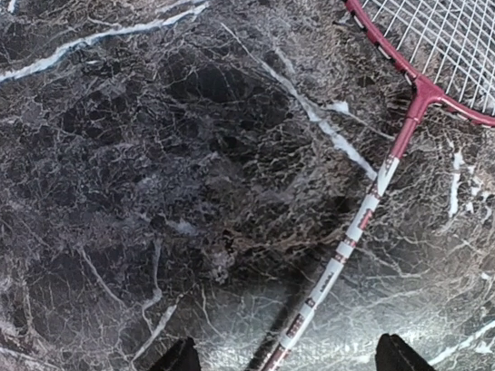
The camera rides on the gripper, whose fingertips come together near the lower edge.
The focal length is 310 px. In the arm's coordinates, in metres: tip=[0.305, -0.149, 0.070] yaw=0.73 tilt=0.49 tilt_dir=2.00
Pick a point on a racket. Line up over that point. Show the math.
Racket: at (451, 29)
Spot straight below the gripper: (270, 303)
Error right in the picture ≈ 0.123 m
Error up in the picture ≈ 0.163 m
Picture right, in the arm's axes = (cos(yaw), sin(yaw)) = (cos(0.73), sin(0.73)) = (0.745, 0.667)
Picture up, in the arm's axes = (-sin(yaw), cos(yaw)) = (-0.667, 0.745)
Move = error right × picture right + error up × picture up = 0.123 × (0.745, 0.667) + 0.163 × (-0.667, 0.745) = (-0.017, 0.203) m
New position = tip + move = (0.305, -0.149) + (-0.017, 0.203) = (0.288, 0.054) m
Length of the move = √((-0.017)² + 0.203²) = 0.204 m
Lined up to begin with (within 0.02 m)? 0.204 ≥ 0.02, so no
